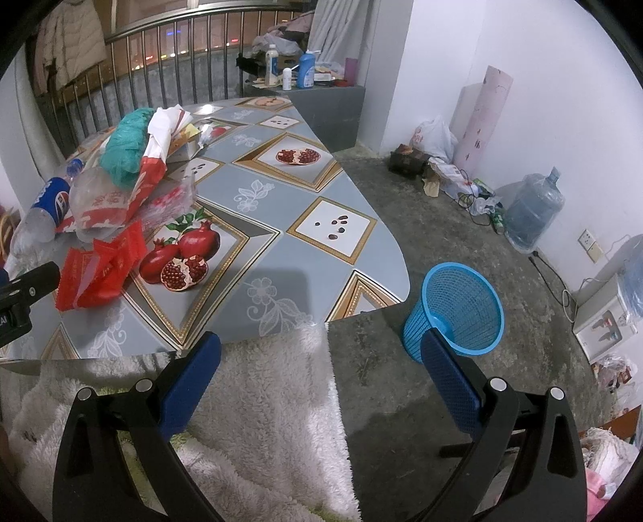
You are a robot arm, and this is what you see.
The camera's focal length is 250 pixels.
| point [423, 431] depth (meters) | 0.511 |
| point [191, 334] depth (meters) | 0.158 |
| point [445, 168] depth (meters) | 1.159 |
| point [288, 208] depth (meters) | 0.245 |
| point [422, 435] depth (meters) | 0.505 |
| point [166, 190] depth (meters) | 0.249 |
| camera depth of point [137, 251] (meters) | 0.167 |
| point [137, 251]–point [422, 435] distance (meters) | 0.718 |
